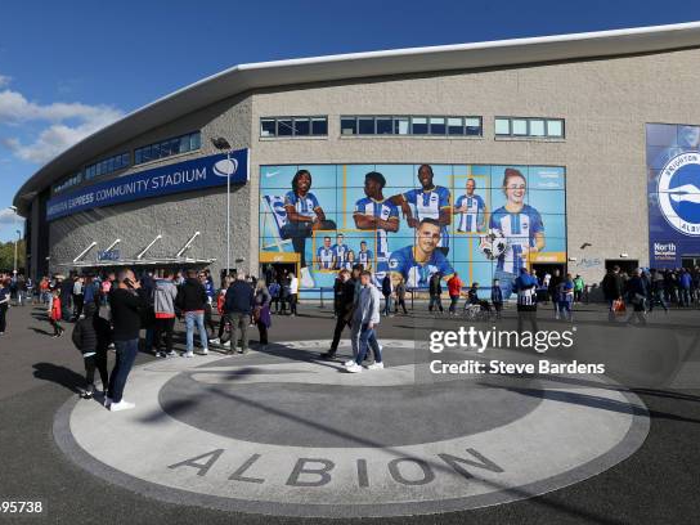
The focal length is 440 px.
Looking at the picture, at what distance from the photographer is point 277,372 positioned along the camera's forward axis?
24.1 ft

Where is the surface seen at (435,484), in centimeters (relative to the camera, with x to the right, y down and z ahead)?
(69, 180, 357)

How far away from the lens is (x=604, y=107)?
26.2 m

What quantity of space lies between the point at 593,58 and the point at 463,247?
45.7ft

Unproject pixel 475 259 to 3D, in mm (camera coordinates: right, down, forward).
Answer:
(7145, -188, 25157)

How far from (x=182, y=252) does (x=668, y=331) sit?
26214 mm

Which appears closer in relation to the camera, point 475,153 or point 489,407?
point 489,407

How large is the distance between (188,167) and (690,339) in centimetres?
2699

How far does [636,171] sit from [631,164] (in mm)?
562

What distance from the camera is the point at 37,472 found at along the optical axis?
147 inches

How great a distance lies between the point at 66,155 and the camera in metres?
38.3

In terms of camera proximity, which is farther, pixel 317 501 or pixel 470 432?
pixel 470 432

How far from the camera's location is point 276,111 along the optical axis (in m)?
26.1

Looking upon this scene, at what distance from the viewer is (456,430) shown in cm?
474

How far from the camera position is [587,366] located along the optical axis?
688 centimetres

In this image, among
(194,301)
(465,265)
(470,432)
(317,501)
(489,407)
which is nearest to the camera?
(317,501)

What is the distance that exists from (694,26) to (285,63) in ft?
77.7

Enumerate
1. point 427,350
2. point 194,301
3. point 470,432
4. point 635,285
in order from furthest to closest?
point 635,285 > point 194,301 > point 427,350 > point 470,432

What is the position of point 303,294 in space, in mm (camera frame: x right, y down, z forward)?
(-2685, 1792, 24994)

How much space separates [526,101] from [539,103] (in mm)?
775

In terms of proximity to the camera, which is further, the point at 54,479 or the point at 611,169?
the point at 611,169

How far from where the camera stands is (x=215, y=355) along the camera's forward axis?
8991mm

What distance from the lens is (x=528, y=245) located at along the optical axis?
1005 inches
